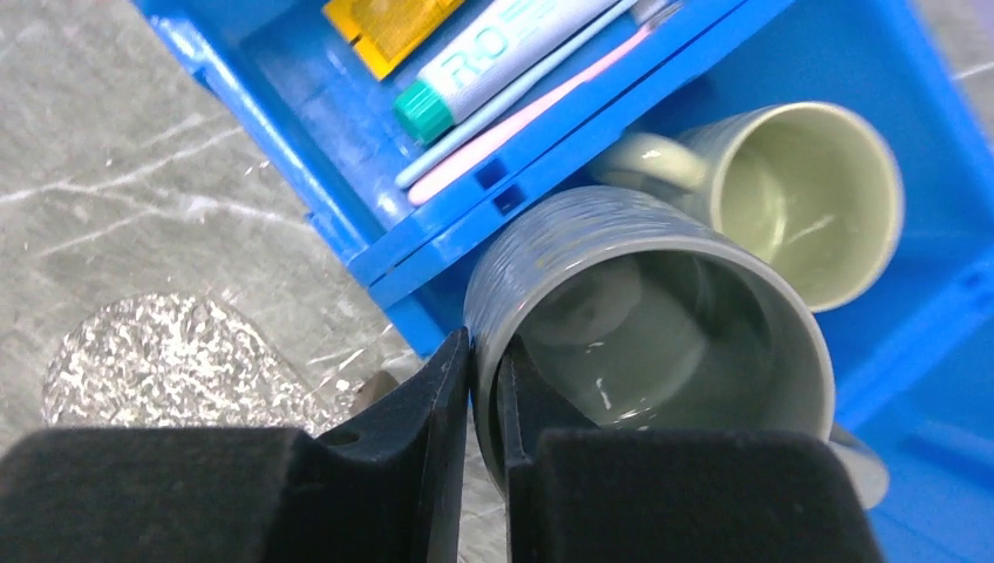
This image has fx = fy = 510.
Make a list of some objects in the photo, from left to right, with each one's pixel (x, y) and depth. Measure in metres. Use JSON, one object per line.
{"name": "speckled round coaster", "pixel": [150, 359], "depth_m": 0.264}
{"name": "blue plastic bin", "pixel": [292, 81], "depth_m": 0.262}
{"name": "blue plastic tray", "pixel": [300, 90], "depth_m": 0.263}
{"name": "pink toothbrush", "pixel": [470, 155], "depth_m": 0.266}
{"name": "toothpaste tube", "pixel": [509, 36], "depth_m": 0.257}
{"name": "pale green cup", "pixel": [812, 190], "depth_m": 0.265}

